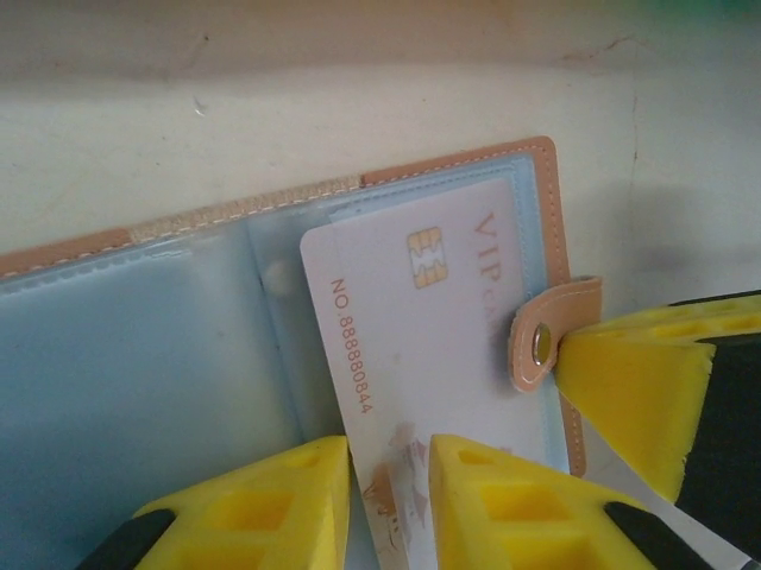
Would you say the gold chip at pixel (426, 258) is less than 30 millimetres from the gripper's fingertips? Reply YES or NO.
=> NO
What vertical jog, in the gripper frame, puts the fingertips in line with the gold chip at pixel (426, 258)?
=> 3.4 centimetres up
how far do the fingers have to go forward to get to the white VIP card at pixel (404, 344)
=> 1.4 centimetres
